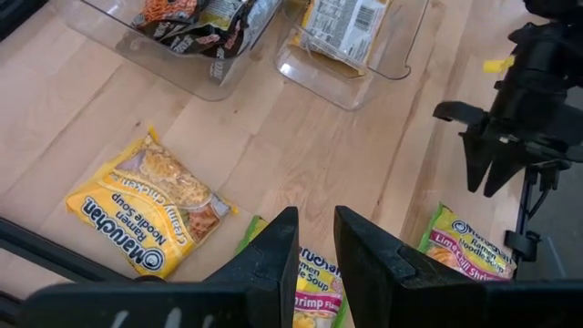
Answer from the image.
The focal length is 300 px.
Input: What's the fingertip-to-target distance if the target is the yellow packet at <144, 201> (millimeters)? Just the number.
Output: 246
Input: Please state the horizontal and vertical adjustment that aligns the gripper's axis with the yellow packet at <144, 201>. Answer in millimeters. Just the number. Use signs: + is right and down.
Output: -161, 79
